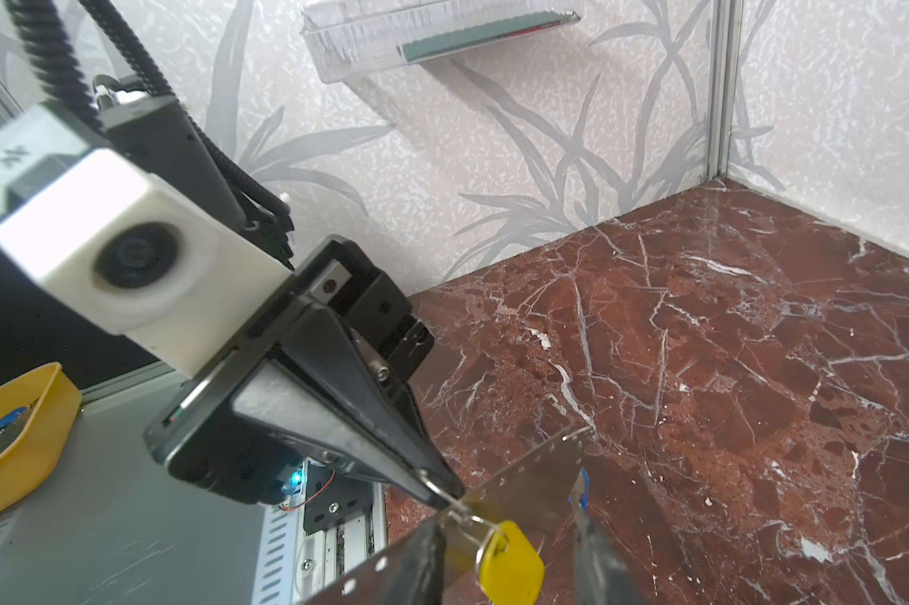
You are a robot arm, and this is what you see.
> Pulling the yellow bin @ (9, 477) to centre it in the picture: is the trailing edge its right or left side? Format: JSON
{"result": "left"}
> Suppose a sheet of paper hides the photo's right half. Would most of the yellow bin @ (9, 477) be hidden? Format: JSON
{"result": "no"}
